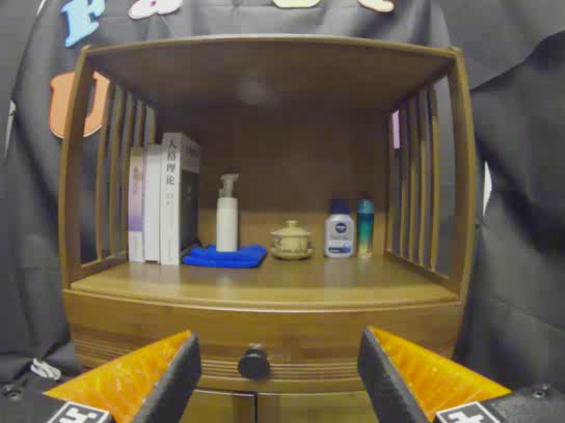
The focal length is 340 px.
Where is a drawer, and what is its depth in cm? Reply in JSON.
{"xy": [219, 335], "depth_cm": 37.0}
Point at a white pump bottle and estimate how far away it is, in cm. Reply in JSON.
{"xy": [227, 215], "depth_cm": 67.7}
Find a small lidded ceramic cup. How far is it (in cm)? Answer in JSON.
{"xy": [292, 238], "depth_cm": 64.6}
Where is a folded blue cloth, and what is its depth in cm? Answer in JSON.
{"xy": [214, 258], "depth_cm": 57.7}
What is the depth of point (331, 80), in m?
0.527
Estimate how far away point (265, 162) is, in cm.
72.1
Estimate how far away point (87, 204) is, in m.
0.941
